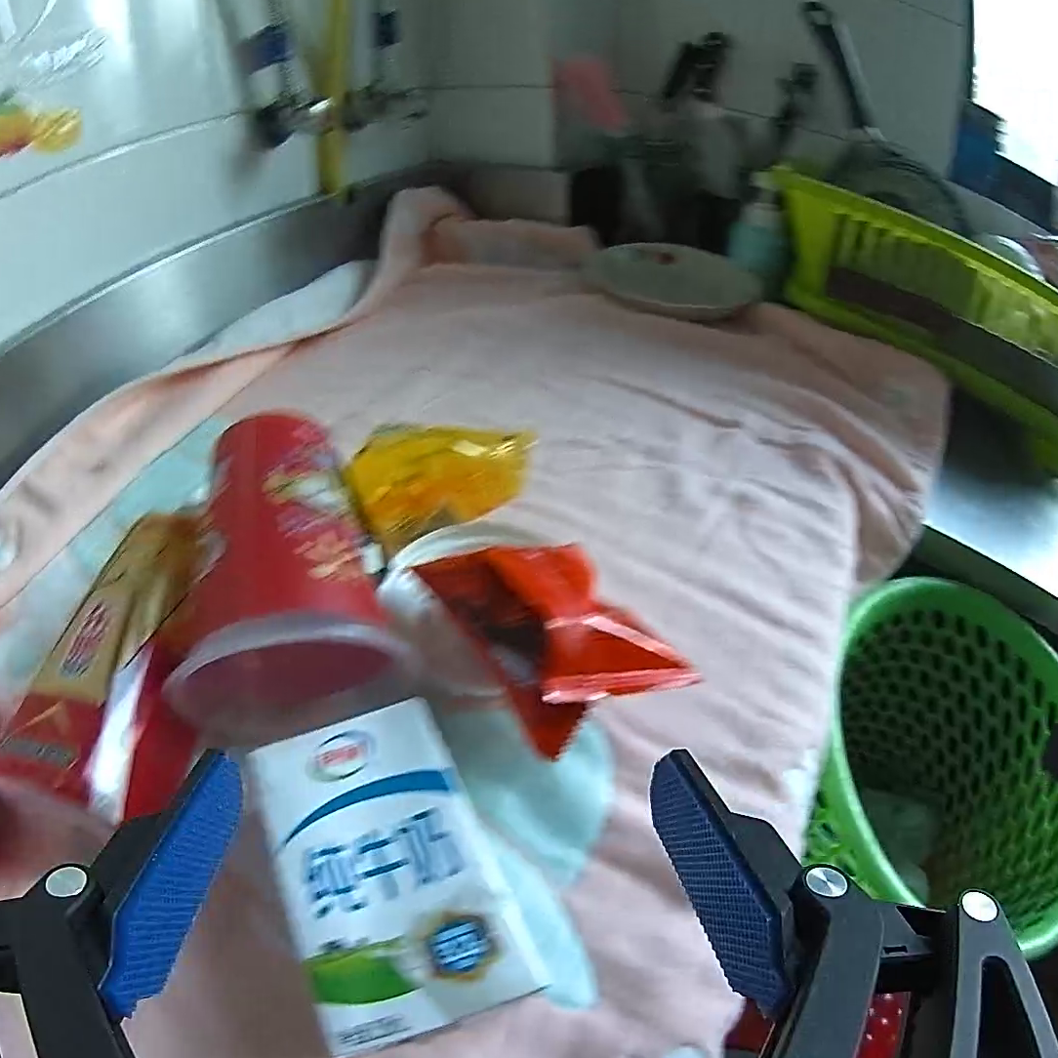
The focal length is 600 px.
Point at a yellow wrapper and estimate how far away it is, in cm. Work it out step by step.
Location: (433, 474)
Opposite edges: (423, 427), (465, 523)
Size in pixels = sqrt((465 - 423)**2 + (523 - 427)**2) = 105 px
Real size ~ 5.3 cm
Distance = focal length * real size / size in pixels = 600 * 5.3 / 105 = 30.3 cm
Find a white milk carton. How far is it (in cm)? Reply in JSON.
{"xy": [389, 865], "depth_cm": 16.5}
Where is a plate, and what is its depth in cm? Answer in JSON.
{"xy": [672, 274], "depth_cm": 55.0}
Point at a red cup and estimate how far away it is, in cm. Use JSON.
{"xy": [287, 572], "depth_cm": 18.8}
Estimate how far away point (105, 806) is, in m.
0.164
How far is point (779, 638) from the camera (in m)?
0.257
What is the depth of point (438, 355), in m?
0.452
